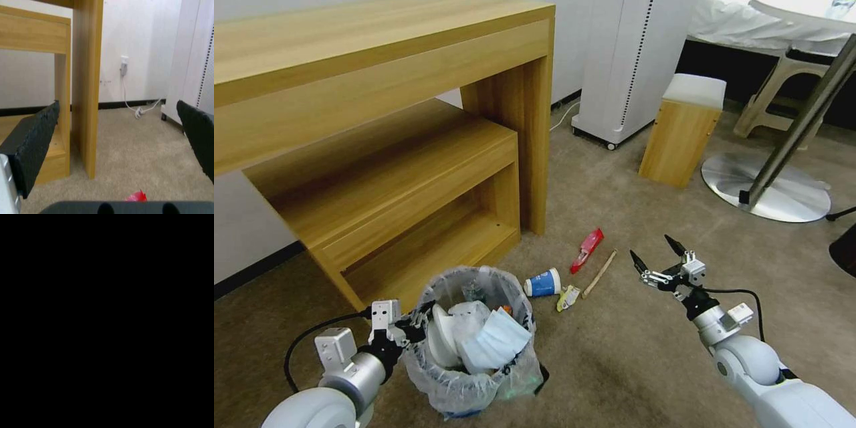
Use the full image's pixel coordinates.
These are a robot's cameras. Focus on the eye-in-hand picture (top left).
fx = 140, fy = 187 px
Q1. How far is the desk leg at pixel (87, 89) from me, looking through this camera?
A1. The photo places the desk leg at pixel (87, 89) at a depth of 24.4 inches.

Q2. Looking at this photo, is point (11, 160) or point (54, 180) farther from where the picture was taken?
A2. Of the pair point (11, 160) and point (54, 180), the one farther out is point (54, 180).

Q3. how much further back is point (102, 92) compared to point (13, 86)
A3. How much farther point (102, 92) is than point (13, 86) from the camera: 12.2 inches.

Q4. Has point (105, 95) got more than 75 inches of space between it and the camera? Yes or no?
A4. No.

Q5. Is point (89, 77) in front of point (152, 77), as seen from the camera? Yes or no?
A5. Yes.

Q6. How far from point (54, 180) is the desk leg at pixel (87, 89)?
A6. The distance of the desk leg at pixel (87, 89) from point (54, 180) is about 13.4 inches.

